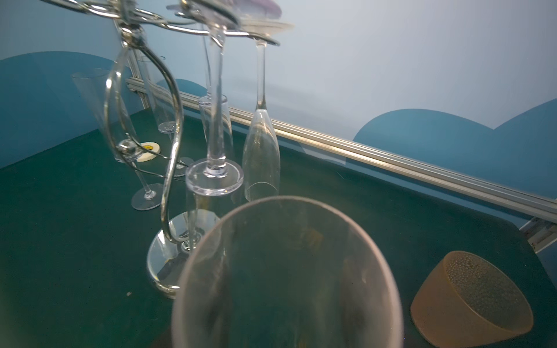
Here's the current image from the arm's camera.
[request] What's the z-distance of point (195, 182) from the camera? Tell me briefly.
[reply] Somewhere near 14.9 centimeters.
[request] Point (408, 99) further away than point (485, 335)? Reply YES or NO.
[reply] YES
[request] Checking: how far is point (491, 293) from my camera right now? Answer in a sentence.
[reply] It's 23.3 centimeters away.
[request] Is the camera more than 5 centimeters away from point (313, 204)? Reply YES or NO.
[reply] YES
[request] Please report the distance between the lens and point (60, 311). Answer in a sentence.
[reply] Point (60, 311) sits about 26.6 centimeters away.
